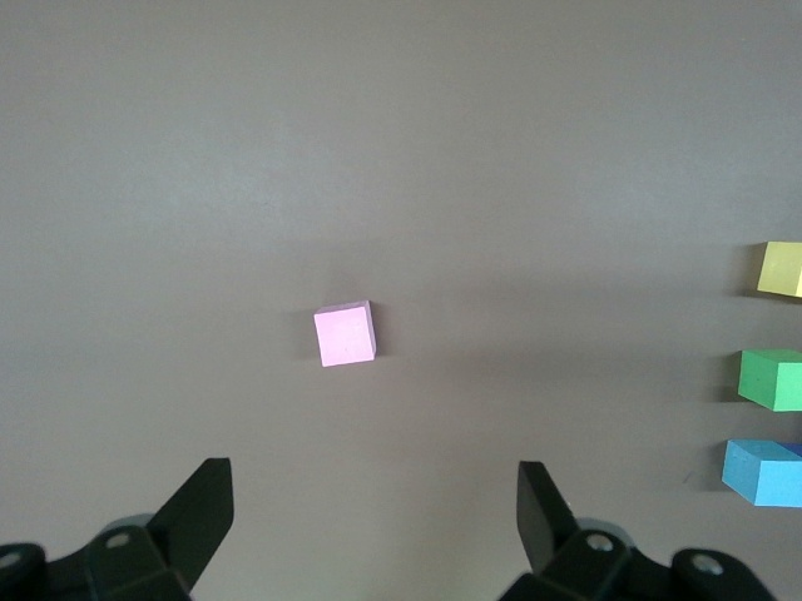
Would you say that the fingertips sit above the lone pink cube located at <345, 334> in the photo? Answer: No.
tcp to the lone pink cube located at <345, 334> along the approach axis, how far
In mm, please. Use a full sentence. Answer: Only counting the approach direction, the lone pink cube located at <345, 334> is forward of the fingertip plane by 389 millimeters.
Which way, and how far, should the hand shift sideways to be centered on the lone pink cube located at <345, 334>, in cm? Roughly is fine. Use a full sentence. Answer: The lateral offset of the lone pink cube located at <345, 334> from the gripper fingertips is 6 centimeters left.
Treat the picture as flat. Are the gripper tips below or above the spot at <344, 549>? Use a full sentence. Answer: The gripper tips appear above the spot at <344, 549> in the picture.
